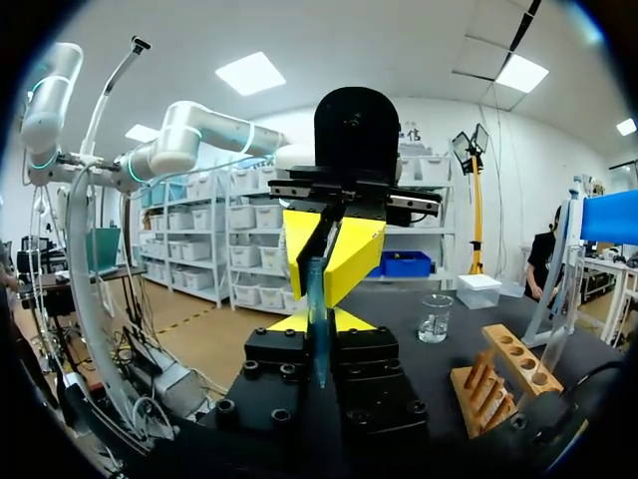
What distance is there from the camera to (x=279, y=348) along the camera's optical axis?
0.071 m

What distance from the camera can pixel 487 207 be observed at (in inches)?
74.28

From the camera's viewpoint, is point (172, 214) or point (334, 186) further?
point (172, 214)

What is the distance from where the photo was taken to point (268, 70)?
1.668m

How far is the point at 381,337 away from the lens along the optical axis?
0.258 feet

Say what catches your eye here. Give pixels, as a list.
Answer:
- thin clear test tube (317, 288)

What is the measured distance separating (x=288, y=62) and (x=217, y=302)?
284.2cm

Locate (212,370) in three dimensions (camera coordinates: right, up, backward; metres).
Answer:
(-0.770, -0.959, -1.089)

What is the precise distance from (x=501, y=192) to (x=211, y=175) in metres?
3.554

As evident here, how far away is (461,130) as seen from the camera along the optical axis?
77.94 inches

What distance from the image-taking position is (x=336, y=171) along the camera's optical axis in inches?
6.02

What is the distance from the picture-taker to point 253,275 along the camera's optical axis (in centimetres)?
245.5

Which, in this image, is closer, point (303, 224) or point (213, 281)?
point (303, 224)

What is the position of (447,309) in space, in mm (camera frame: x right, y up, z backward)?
(223, -138, -313)

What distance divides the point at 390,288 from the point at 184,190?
3.301 metres

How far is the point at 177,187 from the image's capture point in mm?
2787

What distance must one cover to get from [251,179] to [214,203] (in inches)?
21.48

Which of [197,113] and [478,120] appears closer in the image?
[197,113]
